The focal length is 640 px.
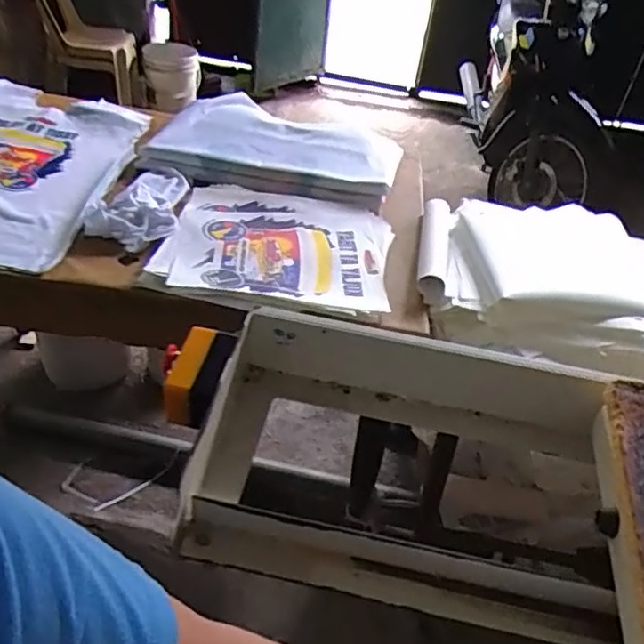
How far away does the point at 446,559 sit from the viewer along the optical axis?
2.232 feet

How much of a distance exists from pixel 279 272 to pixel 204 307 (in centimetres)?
15.0

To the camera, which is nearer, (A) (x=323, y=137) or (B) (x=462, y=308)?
(B) (x=462, y=308)

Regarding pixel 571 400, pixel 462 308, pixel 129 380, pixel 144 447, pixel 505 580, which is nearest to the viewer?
pixel 505 580

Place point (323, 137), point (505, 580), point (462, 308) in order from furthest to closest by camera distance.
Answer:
point (323, 137) → point (462, 308) → point (505, 580)

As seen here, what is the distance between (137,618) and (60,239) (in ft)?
3.44

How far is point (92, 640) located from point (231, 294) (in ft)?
2.75

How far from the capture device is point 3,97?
1.64 m

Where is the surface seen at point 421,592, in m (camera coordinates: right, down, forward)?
(0.105, 0.288, 0.681)

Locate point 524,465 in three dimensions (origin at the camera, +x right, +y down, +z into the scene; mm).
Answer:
(491, 348, 1555)

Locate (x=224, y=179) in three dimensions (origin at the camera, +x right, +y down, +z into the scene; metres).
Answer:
(-0.210, -0.308, 1.383)

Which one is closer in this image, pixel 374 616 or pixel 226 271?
pixel 226 271

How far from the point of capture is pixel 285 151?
1.48 m

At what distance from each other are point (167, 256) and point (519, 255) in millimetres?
768

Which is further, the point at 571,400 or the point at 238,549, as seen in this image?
the point at 571,400

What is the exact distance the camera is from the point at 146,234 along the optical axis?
1.21m

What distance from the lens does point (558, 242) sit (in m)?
1.41

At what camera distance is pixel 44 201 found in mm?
1308

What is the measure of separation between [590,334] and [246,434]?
2.006ft

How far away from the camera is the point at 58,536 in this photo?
10.16 inches

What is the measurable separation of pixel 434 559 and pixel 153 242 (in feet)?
2.60

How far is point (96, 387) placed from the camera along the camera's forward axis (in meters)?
2.00

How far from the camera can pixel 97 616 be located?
0.26m
